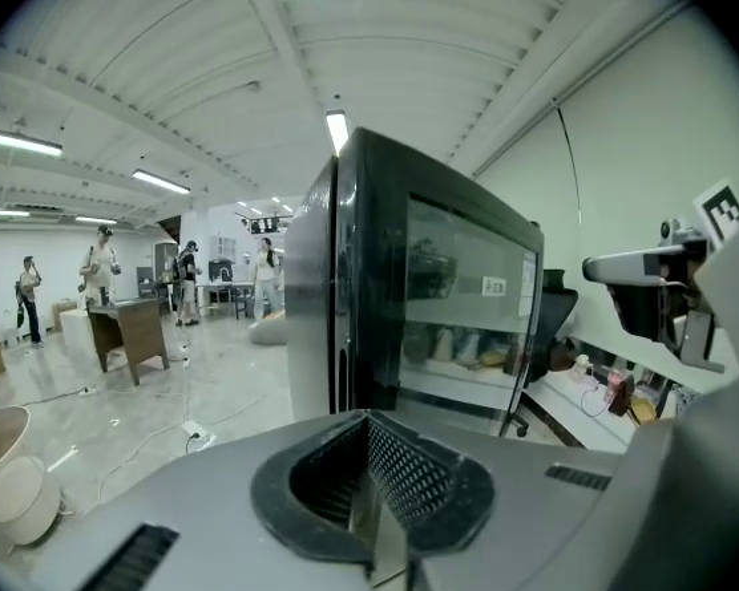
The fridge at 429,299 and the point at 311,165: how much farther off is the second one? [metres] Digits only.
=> 2.92
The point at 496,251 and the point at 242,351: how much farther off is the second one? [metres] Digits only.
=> 1.98
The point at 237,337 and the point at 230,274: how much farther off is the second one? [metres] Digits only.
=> 1.41
